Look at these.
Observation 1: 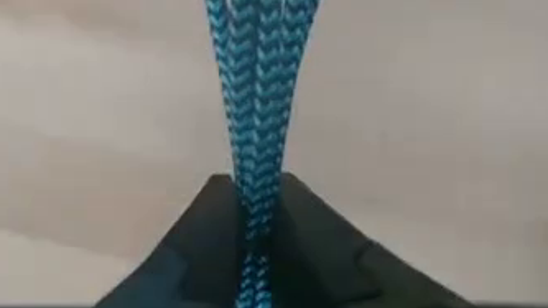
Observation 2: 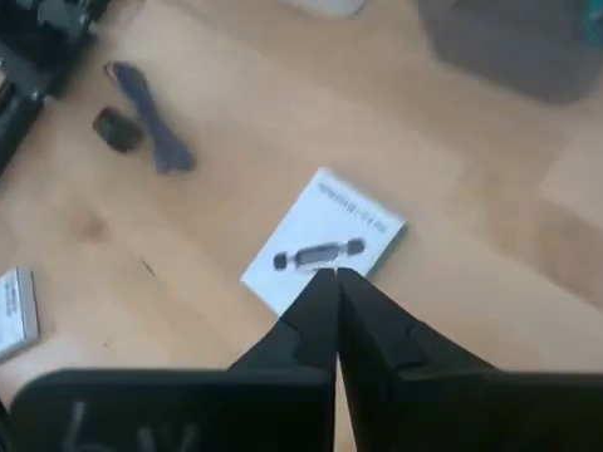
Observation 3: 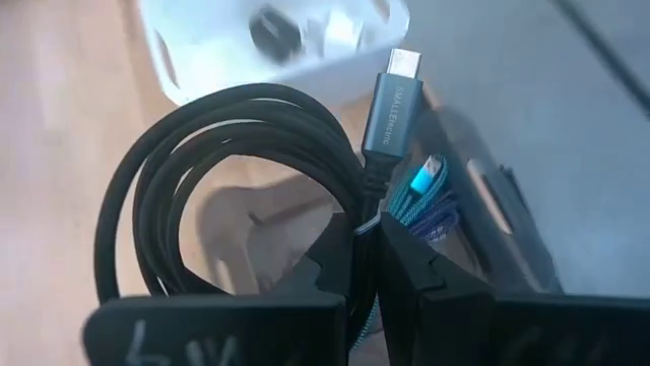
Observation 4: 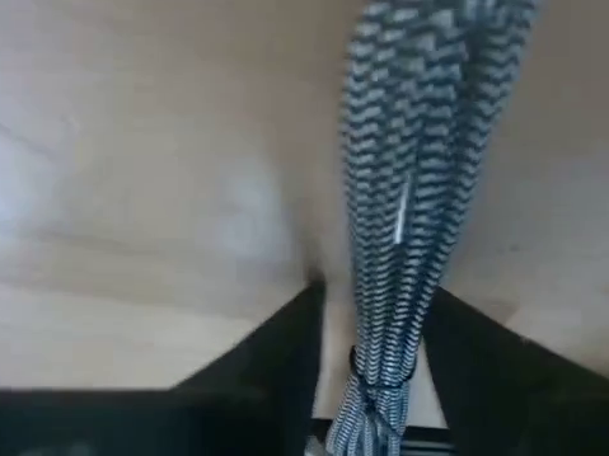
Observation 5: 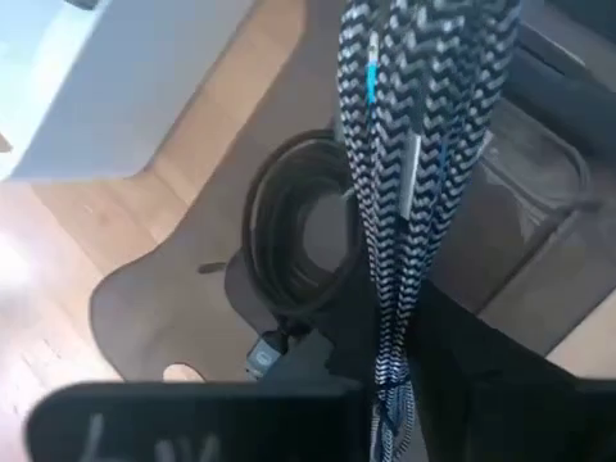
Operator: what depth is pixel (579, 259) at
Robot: 6.8 inches.
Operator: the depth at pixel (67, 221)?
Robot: 11.5 inches.
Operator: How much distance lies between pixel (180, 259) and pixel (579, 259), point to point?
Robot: 8.3 inches.
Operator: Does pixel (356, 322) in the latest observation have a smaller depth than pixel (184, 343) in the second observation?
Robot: Yes.
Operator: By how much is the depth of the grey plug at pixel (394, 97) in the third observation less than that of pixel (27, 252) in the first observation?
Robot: 5.5 inches.
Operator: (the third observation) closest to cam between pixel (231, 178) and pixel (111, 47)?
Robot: Pixel (231, 178).
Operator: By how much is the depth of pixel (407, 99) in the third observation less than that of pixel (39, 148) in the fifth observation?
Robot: 4.3 inches.
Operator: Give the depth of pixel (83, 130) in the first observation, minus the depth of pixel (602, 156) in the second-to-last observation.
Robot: 5.6 inches.
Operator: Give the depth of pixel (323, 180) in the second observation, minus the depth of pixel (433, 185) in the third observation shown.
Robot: 2.9 inches.
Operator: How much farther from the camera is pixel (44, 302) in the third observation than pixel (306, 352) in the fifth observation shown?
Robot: 7.9 inches.
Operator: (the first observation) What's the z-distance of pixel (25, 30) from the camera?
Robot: 8.4 inches.
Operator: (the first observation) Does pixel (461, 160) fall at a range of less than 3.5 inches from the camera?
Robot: No.
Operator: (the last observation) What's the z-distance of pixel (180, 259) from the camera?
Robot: 10.1 inches.
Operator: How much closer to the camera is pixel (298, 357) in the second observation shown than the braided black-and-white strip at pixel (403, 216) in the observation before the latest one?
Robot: 0.9 inches.
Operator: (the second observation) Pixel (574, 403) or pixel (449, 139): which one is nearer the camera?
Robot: Pixel (574, 403).
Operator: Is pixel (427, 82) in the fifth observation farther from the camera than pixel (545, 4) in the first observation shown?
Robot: No.
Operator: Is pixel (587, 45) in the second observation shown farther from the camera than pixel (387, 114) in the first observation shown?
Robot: Yes.
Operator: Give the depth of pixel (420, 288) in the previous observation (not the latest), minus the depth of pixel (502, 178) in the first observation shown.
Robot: -4.9 inches.
